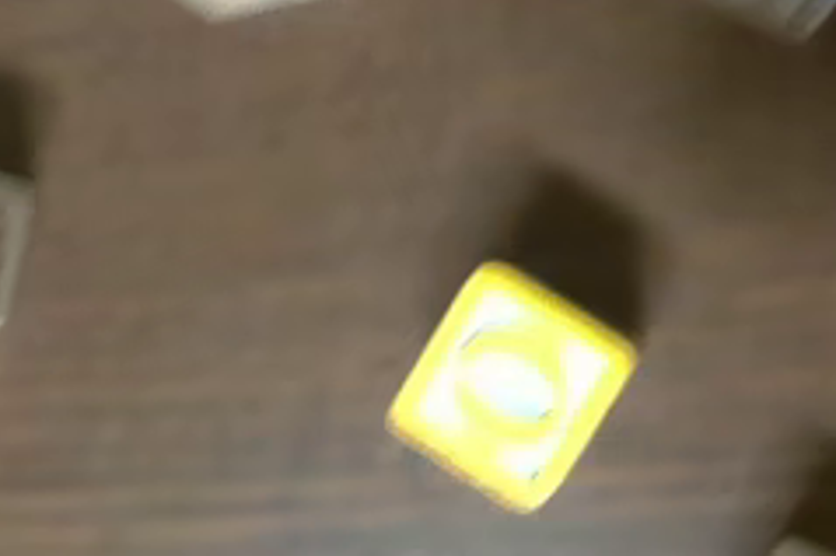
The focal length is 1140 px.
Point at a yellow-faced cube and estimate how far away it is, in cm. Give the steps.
Position in the image: (519, 379)
Endpoints: (455, 474), (567, 300)
Span in pixels = √((567 − 455)² + (474 − 300)²) = 207 px
Actual span ≈ 3.3 cm
Depth = focal length × actual span ÷ span in pixels = 1140 × 3.3 ÷ 207 = 18.2 cm
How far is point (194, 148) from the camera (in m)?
0.220
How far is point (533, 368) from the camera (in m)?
0.181
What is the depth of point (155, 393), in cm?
22.4
